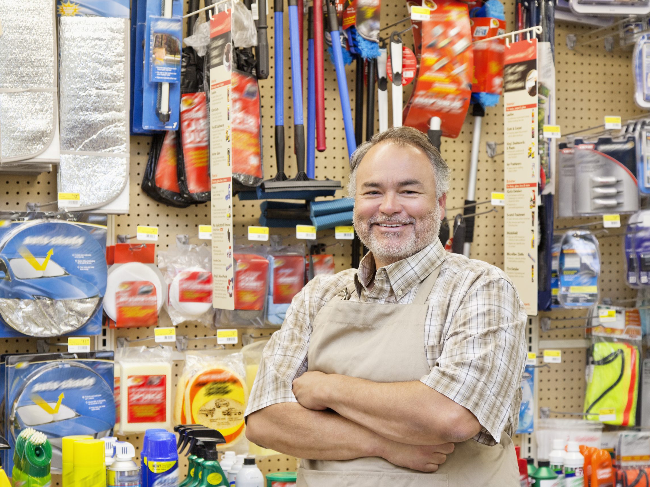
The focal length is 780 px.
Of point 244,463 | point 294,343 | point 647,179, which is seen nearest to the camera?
point 294,343

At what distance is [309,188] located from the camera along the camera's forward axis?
317 centimetres

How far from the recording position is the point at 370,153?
2.08 metres

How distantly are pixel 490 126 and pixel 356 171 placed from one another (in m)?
1.97

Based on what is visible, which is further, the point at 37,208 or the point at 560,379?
the point at 560,379

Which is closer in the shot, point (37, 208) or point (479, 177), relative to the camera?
point (37, 208)

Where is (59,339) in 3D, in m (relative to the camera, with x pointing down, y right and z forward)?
(0.38, -1.04, 3.06)

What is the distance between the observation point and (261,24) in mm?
3217

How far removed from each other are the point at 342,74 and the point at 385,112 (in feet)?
1.00

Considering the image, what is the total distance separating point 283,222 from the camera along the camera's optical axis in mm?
3350

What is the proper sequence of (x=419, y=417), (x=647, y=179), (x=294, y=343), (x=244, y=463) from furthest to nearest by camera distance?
(x=647, y=179), (x=244, y=463), (x=294, y=343), (x=419, y=417)

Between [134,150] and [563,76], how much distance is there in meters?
2.29

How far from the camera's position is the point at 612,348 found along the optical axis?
12.7ft

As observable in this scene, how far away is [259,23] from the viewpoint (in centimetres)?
322

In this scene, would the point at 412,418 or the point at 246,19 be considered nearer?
the point at 412,418

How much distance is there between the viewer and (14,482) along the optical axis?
2.35 m

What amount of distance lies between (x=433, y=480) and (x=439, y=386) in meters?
0.25

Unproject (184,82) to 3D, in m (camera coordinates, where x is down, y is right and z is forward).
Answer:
(-0.67, -0.58, 3.22)

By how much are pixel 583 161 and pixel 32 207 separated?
2.51 m

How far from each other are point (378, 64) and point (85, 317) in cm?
165

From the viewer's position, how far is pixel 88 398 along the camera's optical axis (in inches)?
114

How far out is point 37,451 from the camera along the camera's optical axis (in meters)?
2.33

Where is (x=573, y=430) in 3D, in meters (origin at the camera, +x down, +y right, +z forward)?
(0.92, 1.21, 3.82)
